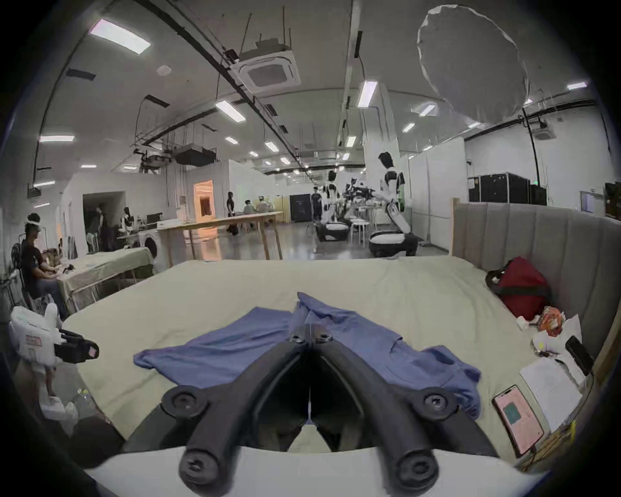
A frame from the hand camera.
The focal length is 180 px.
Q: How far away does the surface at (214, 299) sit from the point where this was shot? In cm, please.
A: approximately 66.0 cm
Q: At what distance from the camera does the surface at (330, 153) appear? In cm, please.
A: approximately 802.8 cm
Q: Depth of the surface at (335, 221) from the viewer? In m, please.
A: approximately 4.129 m
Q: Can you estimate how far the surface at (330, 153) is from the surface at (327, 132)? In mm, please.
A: approximately 1080 mm
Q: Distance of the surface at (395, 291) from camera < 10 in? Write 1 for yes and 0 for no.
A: 0
